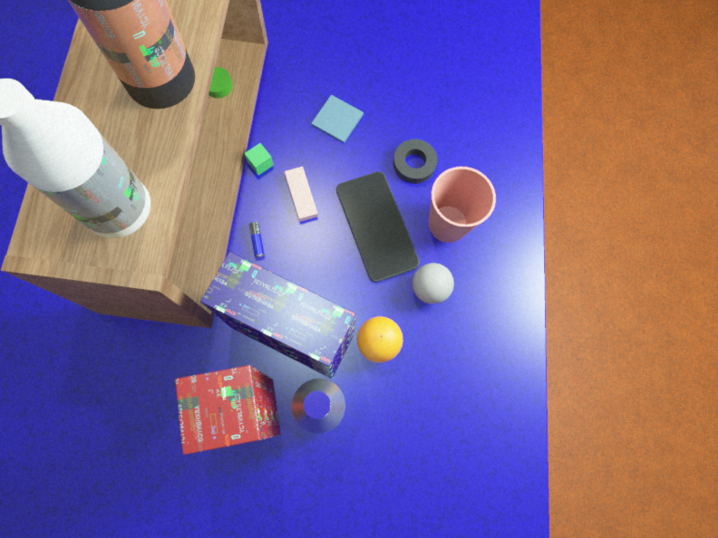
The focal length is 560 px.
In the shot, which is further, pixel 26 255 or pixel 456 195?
pixel 456 195

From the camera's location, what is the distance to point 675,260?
5.437 feet

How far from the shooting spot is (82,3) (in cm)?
45.3

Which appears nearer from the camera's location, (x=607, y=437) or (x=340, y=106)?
(x=340, y=106)

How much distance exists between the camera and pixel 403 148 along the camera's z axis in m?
0.839

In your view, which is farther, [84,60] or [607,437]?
[607,437]

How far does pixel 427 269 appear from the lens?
75.8 centimetres

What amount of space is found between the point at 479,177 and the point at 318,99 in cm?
29.7

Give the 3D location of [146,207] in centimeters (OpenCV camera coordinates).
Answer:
(-21.4, -6.2, 56.5)

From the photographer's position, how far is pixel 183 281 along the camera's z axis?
0.777 m

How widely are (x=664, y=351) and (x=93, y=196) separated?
5.186 ft

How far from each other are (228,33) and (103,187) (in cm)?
48.9

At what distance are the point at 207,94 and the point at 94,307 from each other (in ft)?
1.029

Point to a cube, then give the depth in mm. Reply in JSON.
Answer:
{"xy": [258, 158], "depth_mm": 817}

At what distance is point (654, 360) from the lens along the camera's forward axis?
157.8cm

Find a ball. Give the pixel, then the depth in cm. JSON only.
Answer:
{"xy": [432, 283], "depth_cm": 74.8}

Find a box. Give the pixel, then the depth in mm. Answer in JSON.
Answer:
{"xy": [280, 314], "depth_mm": 602}

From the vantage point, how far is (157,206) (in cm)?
57.5

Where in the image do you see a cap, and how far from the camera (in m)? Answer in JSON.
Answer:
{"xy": [220, 83], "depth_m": 0.840}

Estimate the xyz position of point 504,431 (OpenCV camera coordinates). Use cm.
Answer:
(19.6, 21.9, 75.5)

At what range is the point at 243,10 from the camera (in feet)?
2.662
